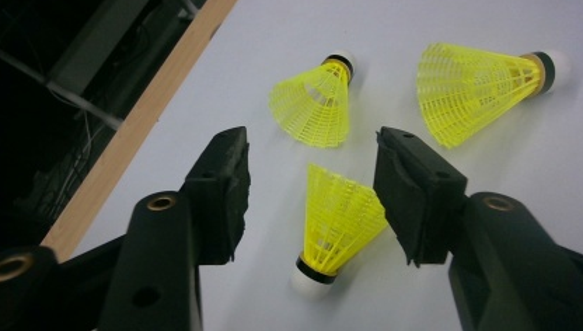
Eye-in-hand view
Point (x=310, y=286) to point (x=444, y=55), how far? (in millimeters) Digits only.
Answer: 164
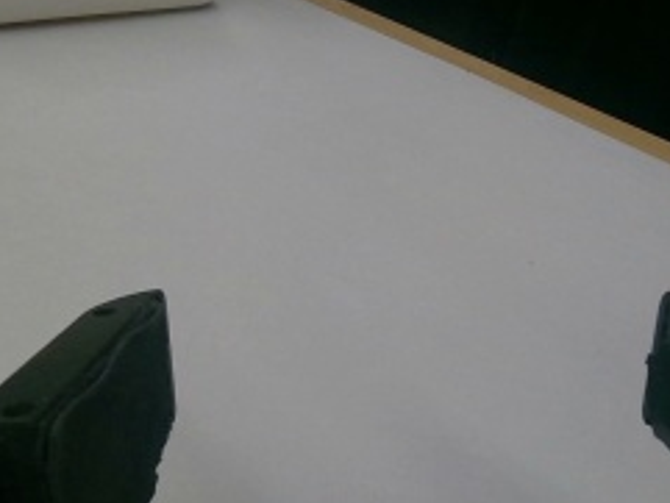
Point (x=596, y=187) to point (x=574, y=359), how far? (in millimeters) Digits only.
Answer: 147
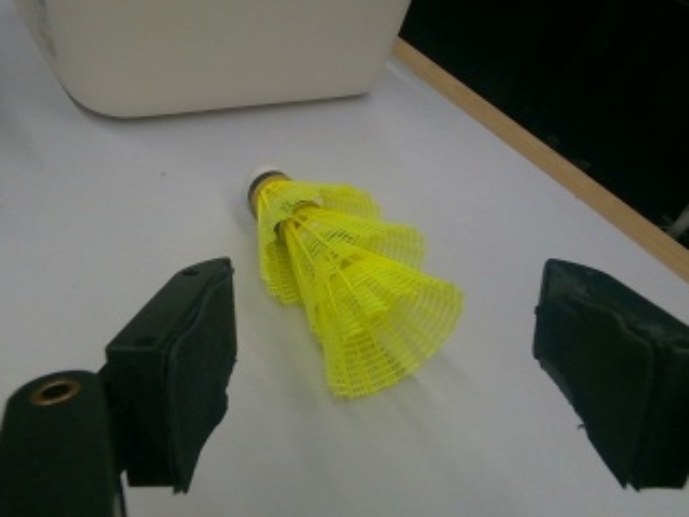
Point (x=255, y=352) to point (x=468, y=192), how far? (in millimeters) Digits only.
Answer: 210
